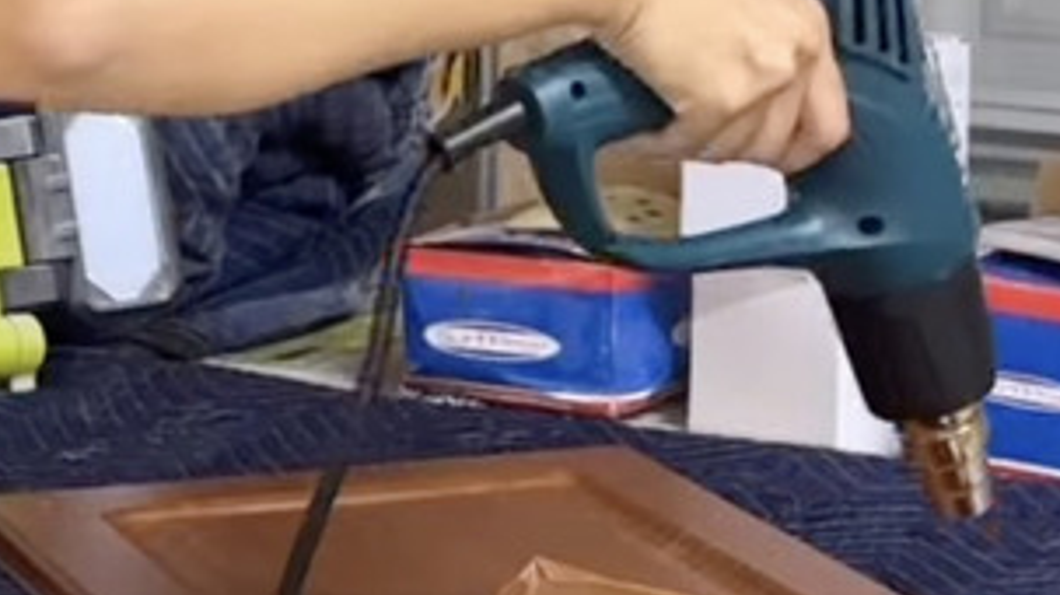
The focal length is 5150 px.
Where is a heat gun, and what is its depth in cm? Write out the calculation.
Pixel: (834, 204)
Edges: (589, 43), (988, 505)
Size in pixels = √((988 − 589)² + (505 − 43)²) = 610 px
Actual size ≈ 22.7 cm
Distance from the camera = focal length × actual size ÷ size in pixels = 5150 × 22.7 ÷ 610 = 191.6 cm
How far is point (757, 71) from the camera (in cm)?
173.4
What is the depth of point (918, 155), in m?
1.906
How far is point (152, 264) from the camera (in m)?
2.775
